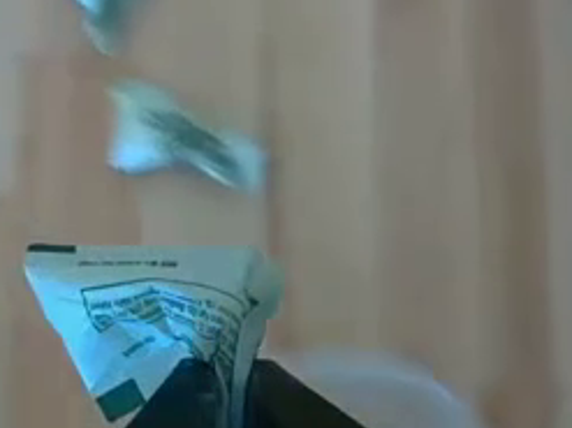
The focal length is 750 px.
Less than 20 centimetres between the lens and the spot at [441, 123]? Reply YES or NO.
NO
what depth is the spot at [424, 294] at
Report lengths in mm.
About 294 millimetres
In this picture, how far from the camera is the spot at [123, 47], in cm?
About 25.4 centimetres
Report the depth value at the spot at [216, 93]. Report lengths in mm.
About 267 millimetres
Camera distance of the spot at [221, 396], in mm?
About 92 millimetres
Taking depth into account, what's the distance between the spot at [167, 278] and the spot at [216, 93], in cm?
About 16.7 centimetres
